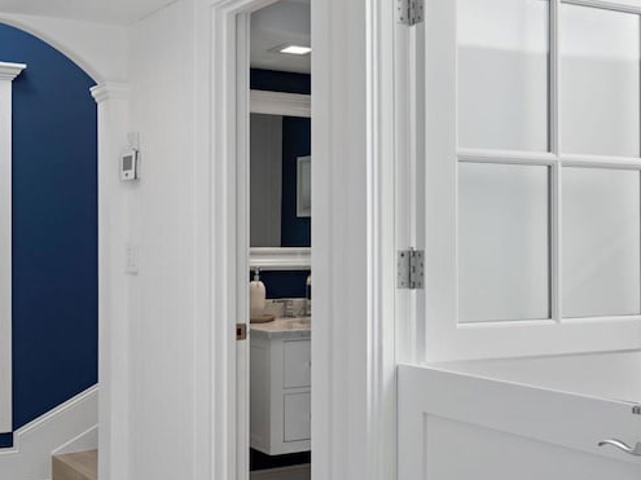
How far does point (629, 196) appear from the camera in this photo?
2523 millimetres

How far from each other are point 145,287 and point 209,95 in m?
0.90

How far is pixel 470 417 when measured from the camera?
2.16 meters

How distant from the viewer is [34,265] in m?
5.43

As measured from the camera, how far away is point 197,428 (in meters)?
3.30

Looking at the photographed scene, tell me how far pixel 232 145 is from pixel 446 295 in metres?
1.17

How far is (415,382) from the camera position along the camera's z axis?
2303mm

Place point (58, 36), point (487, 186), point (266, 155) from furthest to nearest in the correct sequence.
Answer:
point (266, 155)
point (58, 36)
point (487, 186)

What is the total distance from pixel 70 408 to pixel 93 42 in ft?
8.10

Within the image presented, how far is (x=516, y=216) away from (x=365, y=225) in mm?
396

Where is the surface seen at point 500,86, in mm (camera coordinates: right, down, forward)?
(459, -393, 2408)

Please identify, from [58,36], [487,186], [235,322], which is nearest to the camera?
[487,186]

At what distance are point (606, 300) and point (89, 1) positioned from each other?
213 cm

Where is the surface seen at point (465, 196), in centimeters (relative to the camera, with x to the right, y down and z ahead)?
(37, -11, 238)

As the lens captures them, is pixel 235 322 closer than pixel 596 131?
No

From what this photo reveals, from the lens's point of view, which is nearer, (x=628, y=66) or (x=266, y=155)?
(x=628, y=66)

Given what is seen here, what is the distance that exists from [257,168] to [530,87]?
2.54m

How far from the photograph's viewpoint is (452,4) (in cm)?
234

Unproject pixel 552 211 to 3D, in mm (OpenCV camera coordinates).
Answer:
(599, -74, 2436)

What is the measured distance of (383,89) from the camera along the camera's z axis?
2.35 metres

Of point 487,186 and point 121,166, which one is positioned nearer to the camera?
point 487,186

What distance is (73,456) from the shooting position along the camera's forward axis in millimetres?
5353

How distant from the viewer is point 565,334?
7.99 ft
